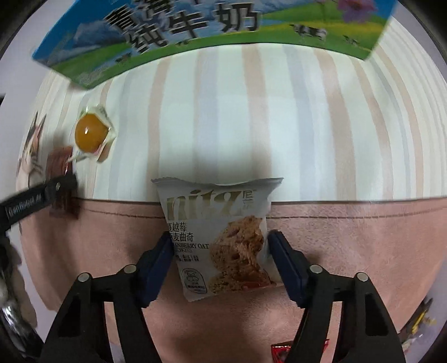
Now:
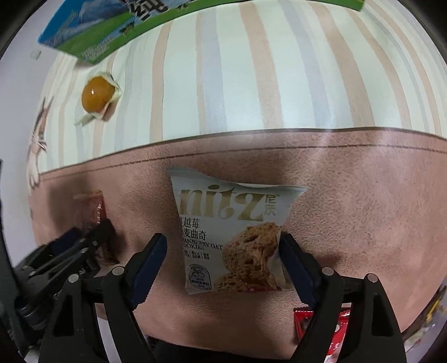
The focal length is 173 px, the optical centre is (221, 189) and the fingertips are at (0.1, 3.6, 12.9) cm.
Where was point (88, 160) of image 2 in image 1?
[82, 199]
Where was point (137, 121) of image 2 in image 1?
[131, 172]
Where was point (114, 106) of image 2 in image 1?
[109, 148]
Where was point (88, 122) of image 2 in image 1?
[83, 159]
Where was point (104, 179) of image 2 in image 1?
[98, 221]
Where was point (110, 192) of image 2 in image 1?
[104, 233]
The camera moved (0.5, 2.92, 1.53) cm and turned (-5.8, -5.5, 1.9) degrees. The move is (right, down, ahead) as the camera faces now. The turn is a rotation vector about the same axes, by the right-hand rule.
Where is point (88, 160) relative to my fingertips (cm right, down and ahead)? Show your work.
Match in image 1: (82, 199)
Lens distortion: too large to triangulate
Depth ~ 14.4 cm
Right of the camera ~ -14.3 cm
Down from the camera ~ -3.1 cm
From the fingertips = (right, down, depth) - fingertips = (-14.3, -3.1, 14.4) - (0.1, 3.6, 12.9) = (-14.4, -6.7, 1.5) cm
Between the fingers? no
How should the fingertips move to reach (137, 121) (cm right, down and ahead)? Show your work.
Match in image 1: (131, 172)
Lens distortion: too large to triangulate
Depth ~ 12.0 cm
Right of the camera ~ -6.8 cm
Down from the camera ~ -5.5 cm
From the fingertips = (right, down, depth) - fingertips = (-6.8, -5.5, 12.0) - (0.1, 3.6, 12.9) = (-6.9, -9.1, -0.9) cm
Between the fingers? no
